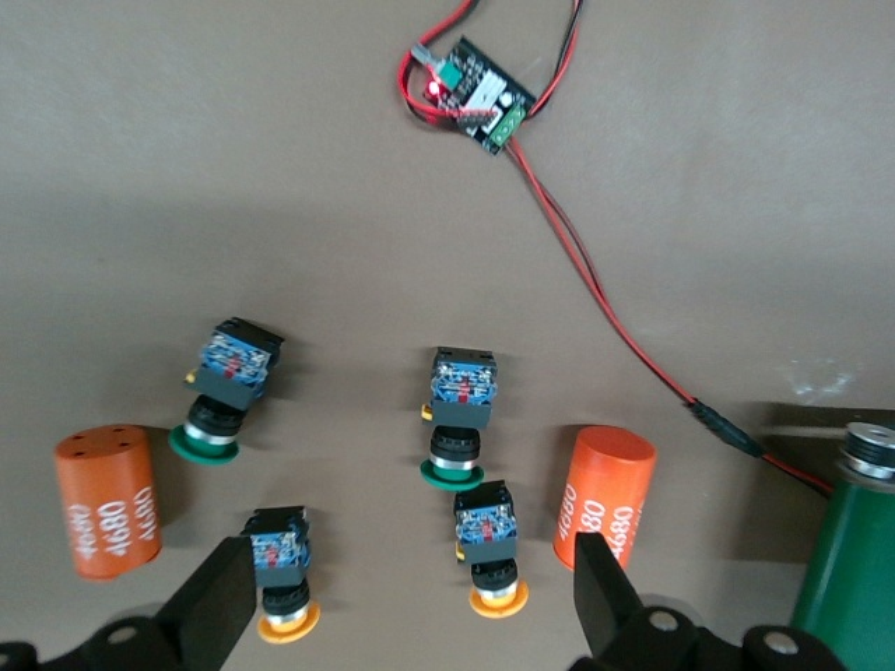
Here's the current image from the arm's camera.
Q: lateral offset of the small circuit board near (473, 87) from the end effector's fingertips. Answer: The arm's lateral step to align the jaws with the small circuit board near (473, 87) is 2.1 cm right.
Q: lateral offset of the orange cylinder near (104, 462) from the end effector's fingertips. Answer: The arm's lateral step to align the jaws with the orange cylinder near (104, 462) is 18.3 cm left.
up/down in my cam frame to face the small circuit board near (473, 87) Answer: Pointing the TCP at the small circuit board near (473, 87) means moving it in the image up.
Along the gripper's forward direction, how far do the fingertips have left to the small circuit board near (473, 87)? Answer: For the fingertips to be even with the small circuit board near (473, 87), the arm must advance 12.2 cm.
